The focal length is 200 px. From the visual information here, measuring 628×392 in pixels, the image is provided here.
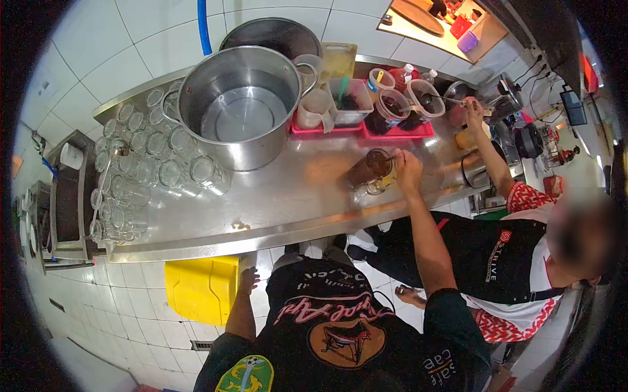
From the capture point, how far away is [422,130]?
78.4cm

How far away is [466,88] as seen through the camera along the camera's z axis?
75.8 cm

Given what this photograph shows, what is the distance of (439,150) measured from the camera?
0.805m

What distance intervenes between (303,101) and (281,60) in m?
0.165

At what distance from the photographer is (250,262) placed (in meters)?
1.264

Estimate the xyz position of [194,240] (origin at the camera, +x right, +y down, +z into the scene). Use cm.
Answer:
(-42.1, 17.0, 57.5)

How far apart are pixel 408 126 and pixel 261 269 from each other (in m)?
1.277

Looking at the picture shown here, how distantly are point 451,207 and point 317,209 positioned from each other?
174.9 centimetres

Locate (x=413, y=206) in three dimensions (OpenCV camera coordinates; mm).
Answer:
(229, 39, 449)

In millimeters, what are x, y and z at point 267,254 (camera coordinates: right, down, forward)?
(-365, 454, 1347)

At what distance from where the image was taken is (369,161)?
1.810ft

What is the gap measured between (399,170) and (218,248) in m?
0.581

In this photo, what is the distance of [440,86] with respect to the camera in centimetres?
76.2

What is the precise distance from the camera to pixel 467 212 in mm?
1815

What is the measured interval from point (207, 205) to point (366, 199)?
54.1 cm

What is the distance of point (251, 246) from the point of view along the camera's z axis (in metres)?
0.609

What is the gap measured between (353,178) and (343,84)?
32.6cm

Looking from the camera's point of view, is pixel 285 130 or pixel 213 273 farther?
pixel 213 273

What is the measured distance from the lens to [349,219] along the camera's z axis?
2.374 feet
